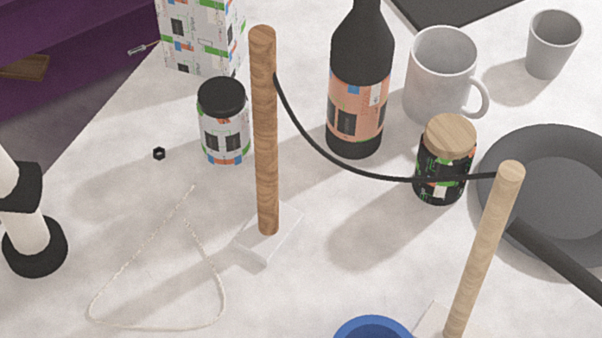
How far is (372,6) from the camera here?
3.203 ft

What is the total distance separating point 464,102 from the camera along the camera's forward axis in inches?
46.60

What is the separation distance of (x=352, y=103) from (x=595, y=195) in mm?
340

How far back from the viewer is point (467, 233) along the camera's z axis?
1.112m

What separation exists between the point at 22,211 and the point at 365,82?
1.371 feet

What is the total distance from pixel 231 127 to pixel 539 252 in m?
0.394

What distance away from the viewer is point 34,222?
1007 millimetres

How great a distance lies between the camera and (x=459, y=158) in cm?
104.8

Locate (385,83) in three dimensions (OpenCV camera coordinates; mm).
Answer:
(102, -104, 1068)

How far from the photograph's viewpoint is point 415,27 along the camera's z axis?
130.7 centimetres

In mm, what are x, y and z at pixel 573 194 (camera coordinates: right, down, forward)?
(350, 33, 1143)

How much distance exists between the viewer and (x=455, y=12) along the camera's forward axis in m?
1.316

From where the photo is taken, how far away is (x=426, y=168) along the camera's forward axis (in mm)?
1079

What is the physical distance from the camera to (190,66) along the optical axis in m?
1.244

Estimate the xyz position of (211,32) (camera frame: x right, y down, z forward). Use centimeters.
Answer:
(-11.9, -18.2, 116.9)

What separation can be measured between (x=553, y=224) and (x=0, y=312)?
686 mm
